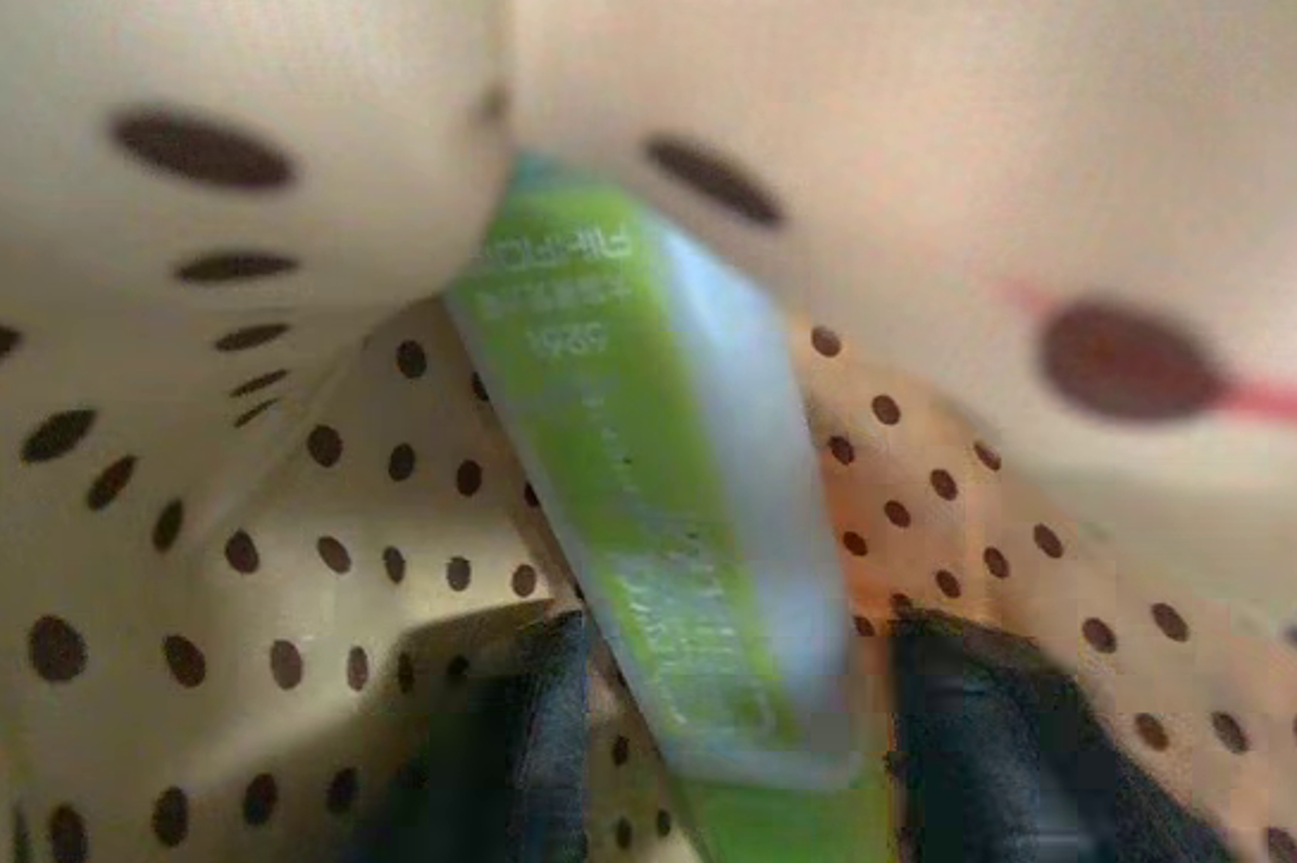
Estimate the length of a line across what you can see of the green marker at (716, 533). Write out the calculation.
True size ~ 2.6 cm
Edge pixels: (587, 594), (818, 485)
Size in pixels = sqrt((818 - 587)**2 + (594 - 485)**2) = 255 px
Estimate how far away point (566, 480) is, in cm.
9.0
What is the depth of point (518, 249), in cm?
7.8
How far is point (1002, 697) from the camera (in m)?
0.077
